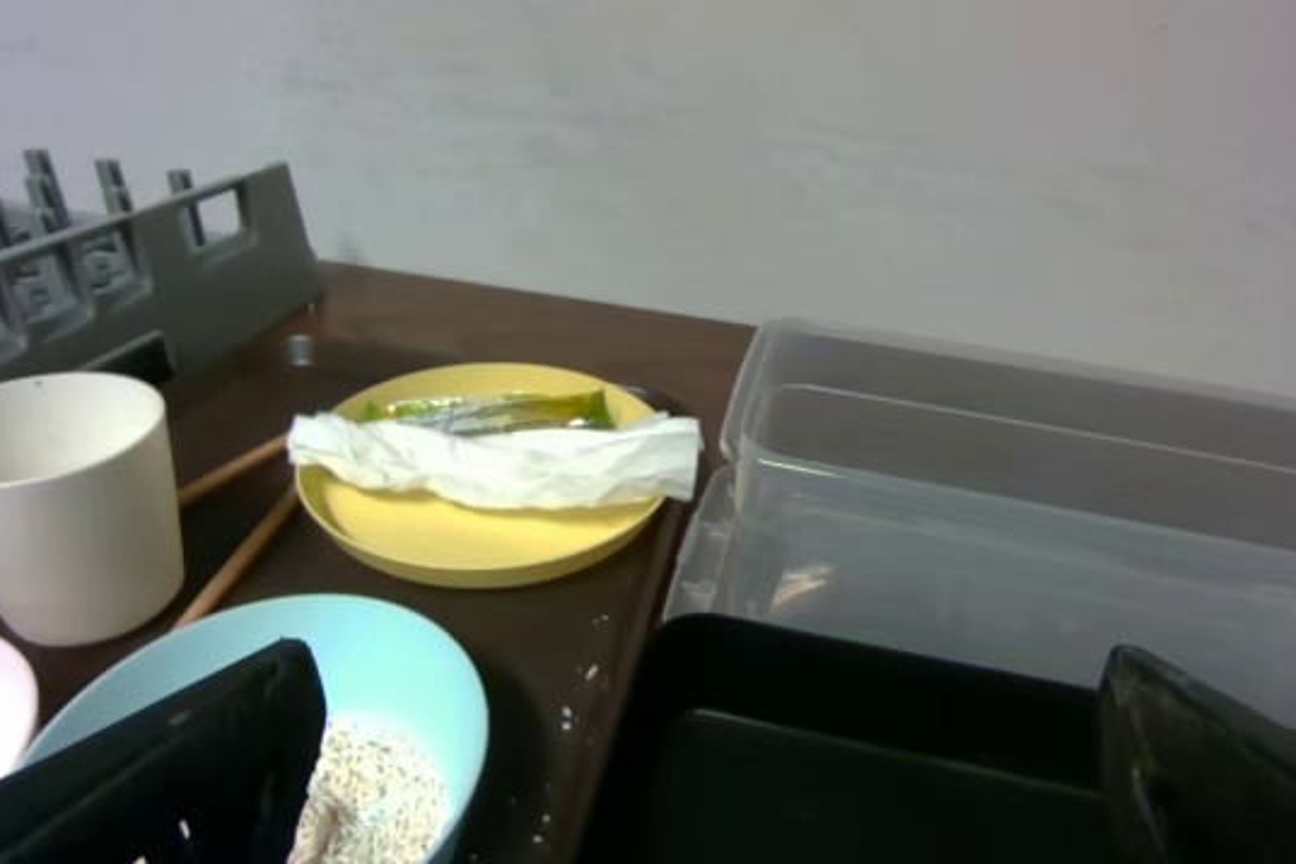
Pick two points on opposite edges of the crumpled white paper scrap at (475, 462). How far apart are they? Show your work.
True span ~ 18.9 cm
Edges: (293, 461), (696, 464)
Span in the image = sqrt((696 - 293)**2 + (464 - 461)**2) = 403 px
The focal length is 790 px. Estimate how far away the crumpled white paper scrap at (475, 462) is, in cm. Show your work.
Distance from the camera = focal length * true span / span in the image = 790 * 18.9 / 403 = 37.0 cm
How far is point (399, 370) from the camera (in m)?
0.493
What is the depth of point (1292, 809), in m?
0.064
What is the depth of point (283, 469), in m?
0.392
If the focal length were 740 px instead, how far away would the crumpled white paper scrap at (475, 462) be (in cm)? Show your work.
Distance from the camera = focal length * true span / span in the image = 740 * 18.9 / 403 = 34.7 cm
